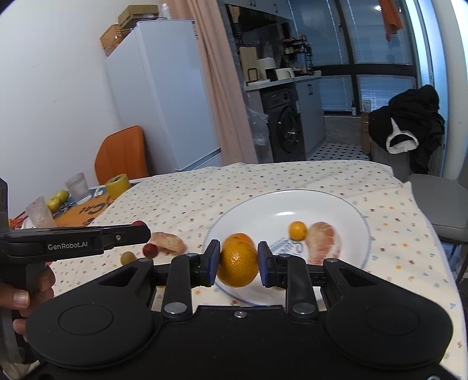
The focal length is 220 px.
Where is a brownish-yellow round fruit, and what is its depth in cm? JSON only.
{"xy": [237, 269], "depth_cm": 12.1}
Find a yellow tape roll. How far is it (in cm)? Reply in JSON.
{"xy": [117, 185], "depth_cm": 59.1}
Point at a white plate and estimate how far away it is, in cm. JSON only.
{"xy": [263, 217], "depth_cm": 33.2}
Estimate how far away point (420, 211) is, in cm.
25.9
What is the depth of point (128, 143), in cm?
113.9
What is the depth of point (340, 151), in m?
2.33
